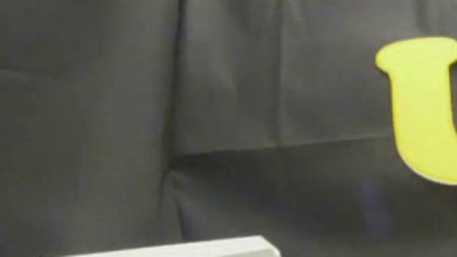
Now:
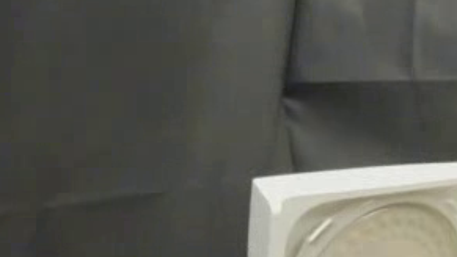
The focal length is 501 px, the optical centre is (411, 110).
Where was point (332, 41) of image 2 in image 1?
[206, 113]
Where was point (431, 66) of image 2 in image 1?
[297, 129]
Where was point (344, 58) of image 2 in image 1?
[218, 129]
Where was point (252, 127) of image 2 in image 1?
[137, 201]
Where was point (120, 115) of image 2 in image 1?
[9, 196]
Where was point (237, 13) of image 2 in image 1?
[115, 91]
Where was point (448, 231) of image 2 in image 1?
out of view
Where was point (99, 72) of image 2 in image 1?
out of view
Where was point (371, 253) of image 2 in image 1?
out of view
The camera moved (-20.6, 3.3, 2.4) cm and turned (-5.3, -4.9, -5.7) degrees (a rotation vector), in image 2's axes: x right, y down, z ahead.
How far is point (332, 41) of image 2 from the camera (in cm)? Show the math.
Match in image 1: (206, 113)
Lens distortion: too large to triangulate
Depth by eye ≈ 119.6 cm
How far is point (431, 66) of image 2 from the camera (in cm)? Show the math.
Match in image 1: (297, 129)
Lens distortion: too large to triangulate
Depth by eye ≈ 111.1 cm
